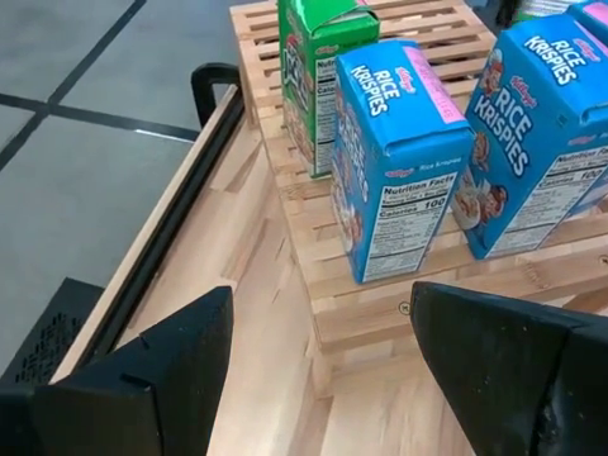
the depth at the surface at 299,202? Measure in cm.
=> Approximately 30.2 centimetres
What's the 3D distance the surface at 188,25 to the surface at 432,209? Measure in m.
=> Approximately 2.424 metres
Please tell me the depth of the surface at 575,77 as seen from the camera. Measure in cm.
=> Approximately 18.4 centimetres
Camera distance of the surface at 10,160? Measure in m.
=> Approximately 1.637 metres
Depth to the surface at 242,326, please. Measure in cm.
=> Approximately 43.8 centimetres
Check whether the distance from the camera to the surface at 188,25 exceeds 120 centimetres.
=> Yes
